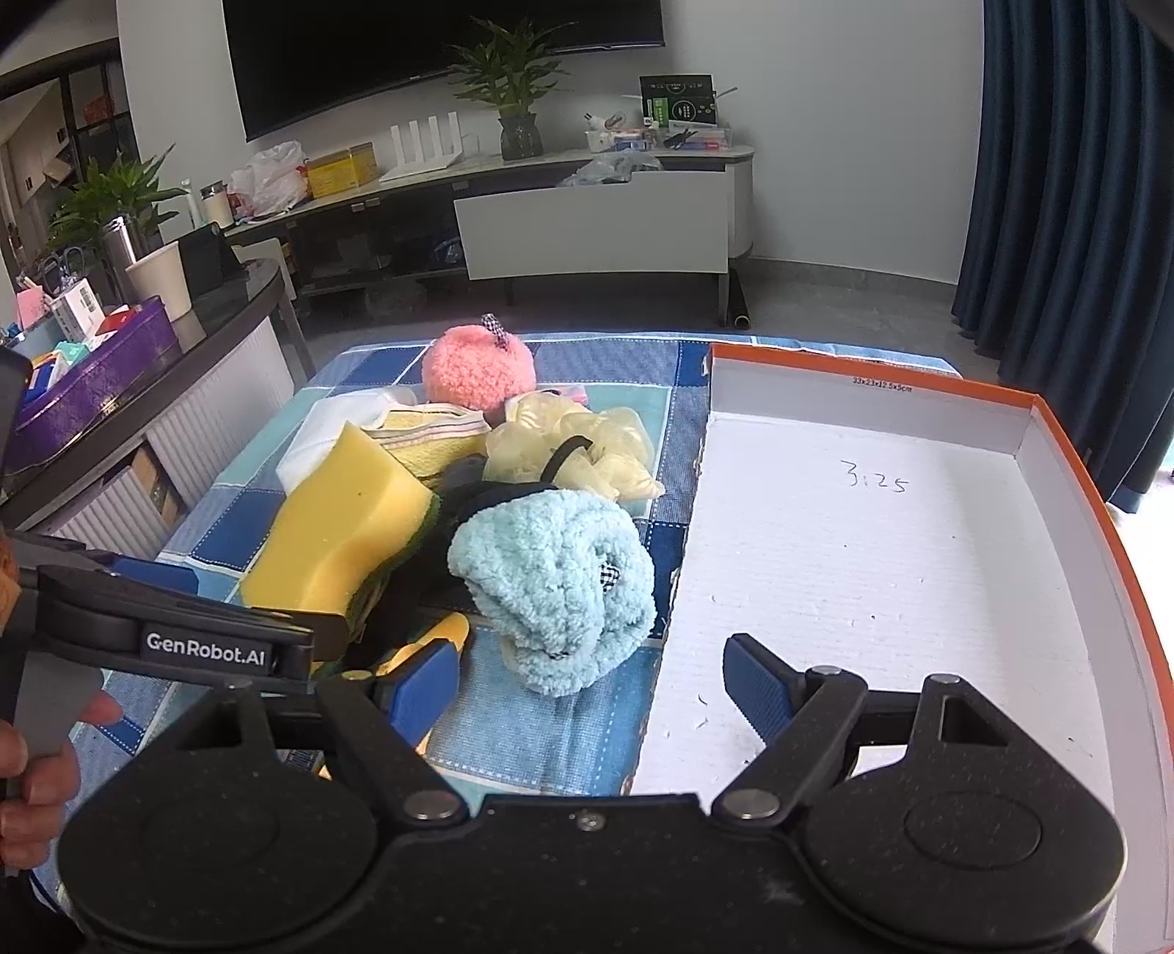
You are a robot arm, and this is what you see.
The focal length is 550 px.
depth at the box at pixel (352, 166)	122.9 centimeters.
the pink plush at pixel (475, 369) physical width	7.0 centimeters.
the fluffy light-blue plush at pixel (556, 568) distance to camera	17.2 centimeters.
